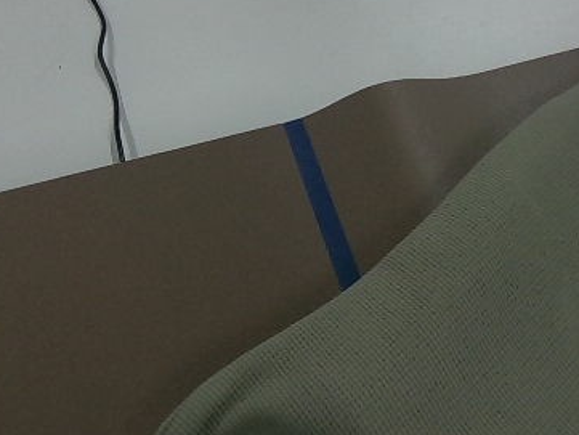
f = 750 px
which farther the spot at pixel (156, 187) or the spot at pixel (58, 119): The spot at pixel (58, 119)
the spot at pixel (372, 154) distance from lens: 36.6 centimetres
distance from camera to the spot at pixel (336, 402): 30.4 centimetres
the spot at pixel (422, 204) range from camera: 35.0 centimetres
depth reading for the spot at pixel (276, 206): 35.5 centimetres
camera range to the spot at pixel (23, 217): 36.0 centimetres
